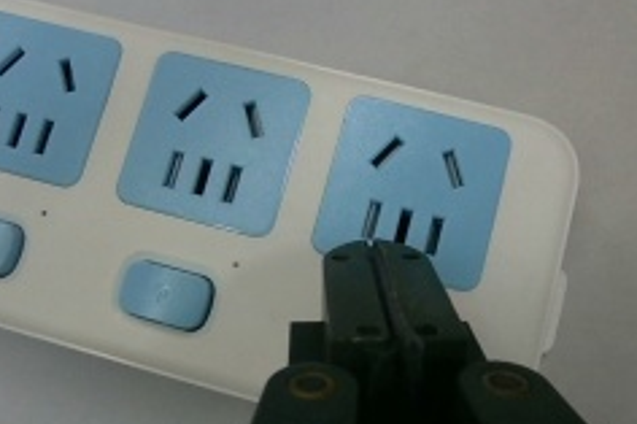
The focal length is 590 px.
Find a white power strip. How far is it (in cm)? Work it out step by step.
Position in the image: (74, 174)
Edges: (139, 366), (213, 45)
Apparent size = √((213 - 139)² + (366 - 45)²) = 329 px
True size ≈ 6.9 cm
Depth = focal length × true size / apparent size = 590 × 6.9 / 329 = 12.4 cm
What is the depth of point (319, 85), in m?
0.122
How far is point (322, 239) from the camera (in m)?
0.117
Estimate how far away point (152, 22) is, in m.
0.157
